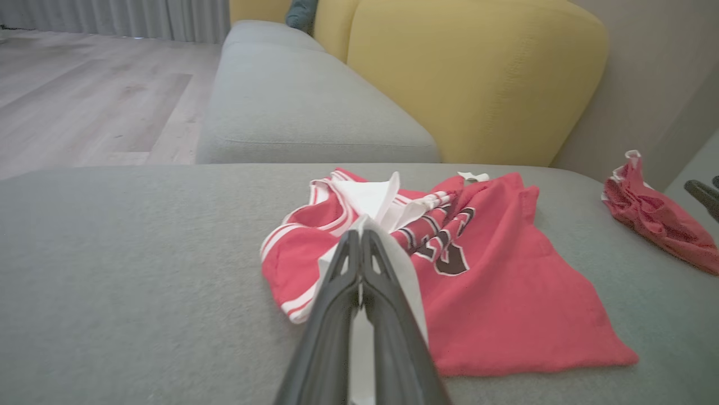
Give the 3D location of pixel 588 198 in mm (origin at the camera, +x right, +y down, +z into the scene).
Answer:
(405, -28, 474)

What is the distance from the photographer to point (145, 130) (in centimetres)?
116.9

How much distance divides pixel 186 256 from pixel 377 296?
8.68 inches

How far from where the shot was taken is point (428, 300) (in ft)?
0.73

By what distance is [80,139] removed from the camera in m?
1.03

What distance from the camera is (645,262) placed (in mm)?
344

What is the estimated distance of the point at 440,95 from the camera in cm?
74.4

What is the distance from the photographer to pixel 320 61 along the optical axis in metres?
1.14

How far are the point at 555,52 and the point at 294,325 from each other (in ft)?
2.31

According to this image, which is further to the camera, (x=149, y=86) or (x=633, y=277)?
(x=149, y=86)

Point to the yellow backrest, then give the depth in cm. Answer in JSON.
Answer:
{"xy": [477, 73], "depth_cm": 62.7}

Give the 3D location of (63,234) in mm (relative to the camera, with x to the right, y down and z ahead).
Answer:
(-268, 18, 234)

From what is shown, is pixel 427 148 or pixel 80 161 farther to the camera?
pixel 80 161

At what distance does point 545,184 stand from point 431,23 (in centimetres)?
58.9

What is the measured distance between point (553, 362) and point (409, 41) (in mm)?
951

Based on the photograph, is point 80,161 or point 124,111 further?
point 124,111

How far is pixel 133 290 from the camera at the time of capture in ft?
0.66

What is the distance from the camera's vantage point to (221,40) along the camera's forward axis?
2971 millimetres
